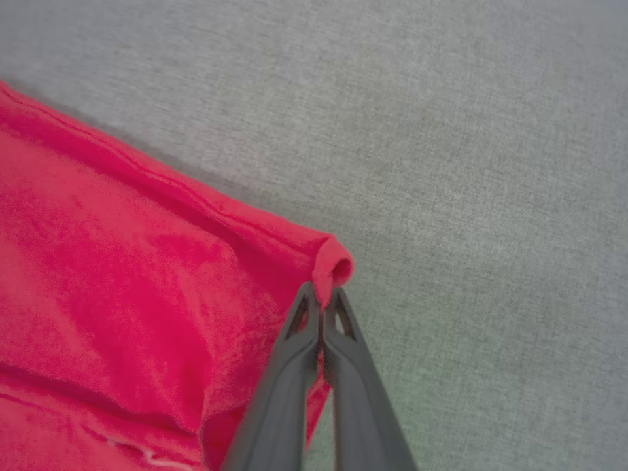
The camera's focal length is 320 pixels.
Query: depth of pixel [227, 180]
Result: 15 cm
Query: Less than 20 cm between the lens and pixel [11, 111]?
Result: yes
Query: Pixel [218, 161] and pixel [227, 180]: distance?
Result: 1 cm
